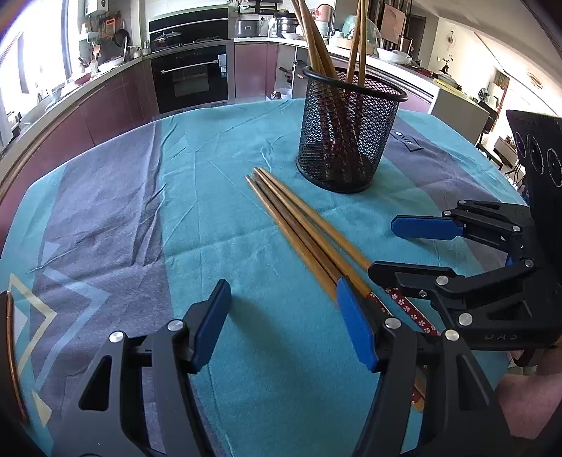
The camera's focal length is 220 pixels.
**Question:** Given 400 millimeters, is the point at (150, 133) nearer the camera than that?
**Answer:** Yes

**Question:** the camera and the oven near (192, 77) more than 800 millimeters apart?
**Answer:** Yes

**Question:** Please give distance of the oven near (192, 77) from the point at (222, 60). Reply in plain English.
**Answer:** 329 millimeters or so.

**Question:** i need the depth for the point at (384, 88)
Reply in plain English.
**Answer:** 154 millimeters, roughly.

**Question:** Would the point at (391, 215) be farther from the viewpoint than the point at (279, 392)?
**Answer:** Yes

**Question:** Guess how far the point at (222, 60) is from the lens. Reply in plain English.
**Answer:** The depth is 1539 millimeters.

